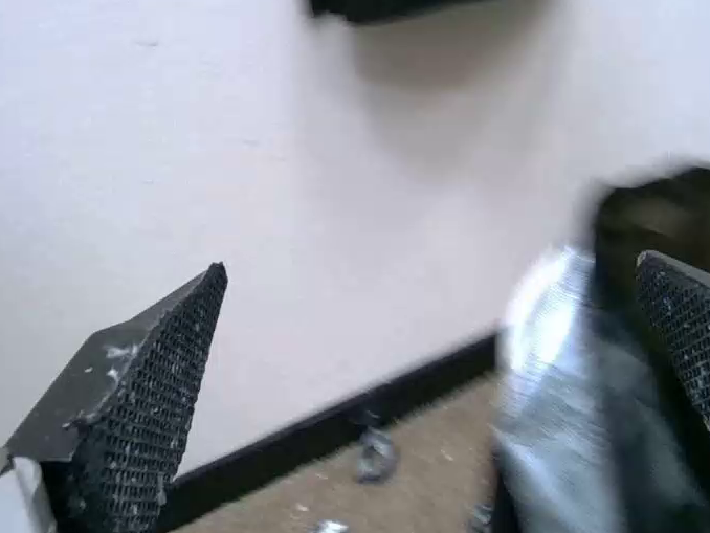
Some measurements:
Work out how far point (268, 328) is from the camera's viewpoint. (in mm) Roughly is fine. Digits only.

616

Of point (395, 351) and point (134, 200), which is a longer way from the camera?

point (395, 351)

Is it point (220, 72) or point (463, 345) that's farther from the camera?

point (463, 345)

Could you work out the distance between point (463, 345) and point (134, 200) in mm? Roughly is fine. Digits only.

426

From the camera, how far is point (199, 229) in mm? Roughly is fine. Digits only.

557

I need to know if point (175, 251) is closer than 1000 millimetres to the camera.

yes

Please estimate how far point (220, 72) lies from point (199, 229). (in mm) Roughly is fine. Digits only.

128

